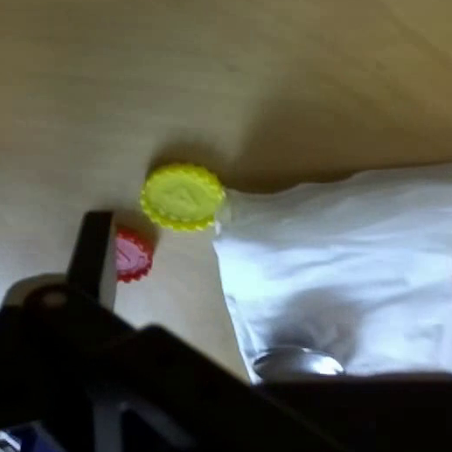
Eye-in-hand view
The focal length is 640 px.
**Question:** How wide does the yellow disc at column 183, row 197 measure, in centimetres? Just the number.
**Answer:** 3.2

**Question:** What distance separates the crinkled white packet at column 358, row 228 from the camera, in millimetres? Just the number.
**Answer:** 244

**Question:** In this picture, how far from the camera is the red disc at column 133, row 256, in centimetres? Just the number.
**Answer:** 27.6

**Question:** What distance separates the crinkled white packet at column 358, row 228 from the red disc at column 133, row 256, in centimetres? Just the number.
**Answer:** 9.4

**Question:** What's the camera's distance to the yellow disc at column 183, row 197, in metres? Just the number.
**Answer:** 0.245

